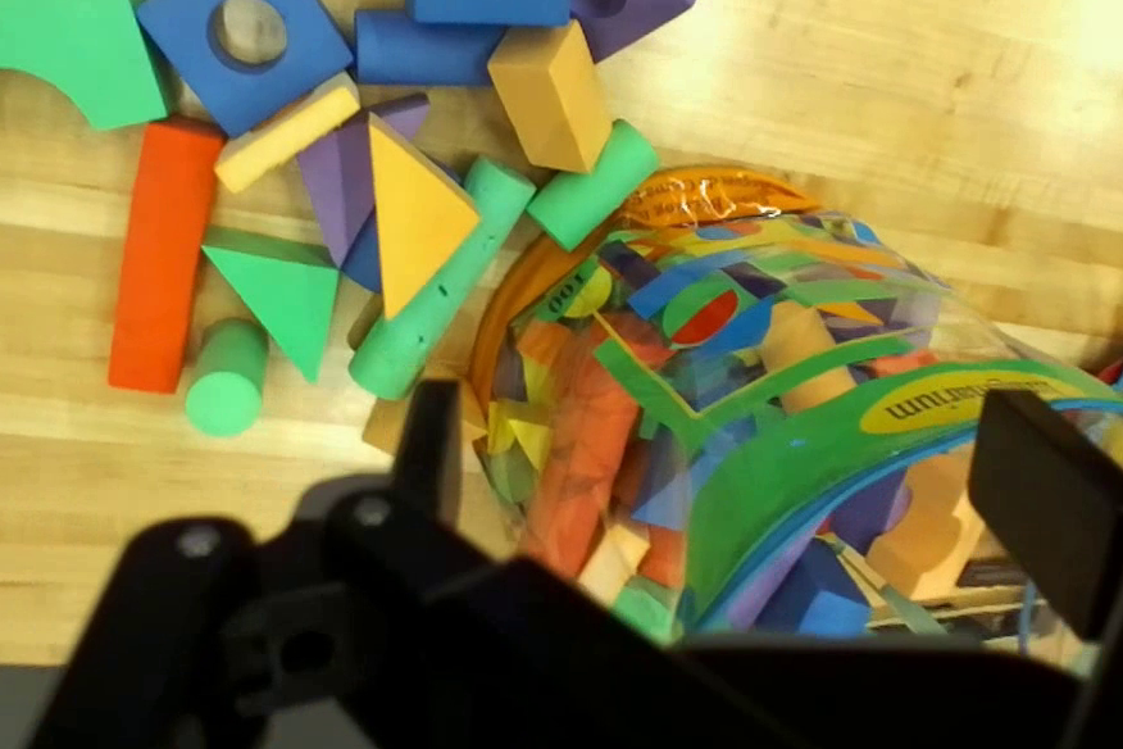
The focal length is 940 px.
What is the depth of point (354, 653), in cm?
11.3
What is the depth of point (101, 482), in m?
0.574
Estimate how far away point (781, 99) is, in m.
0.574
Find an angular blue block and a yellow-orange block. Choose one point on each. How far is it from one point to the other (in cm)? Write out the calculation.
Angular blue block: at (244, 92), depth ≈ 47.0 cm
Yellow-orange block: at (545, 80), depth ≈ 46.6 cm
Gap in the image plane ≈ 15.1 cm
Depth gap = 47.0 − 46.6 = 0.4 cm
Distance = √(gap in the image plane² + depth gap²) = √(15.1² + 0.4²) = 15.1 cm
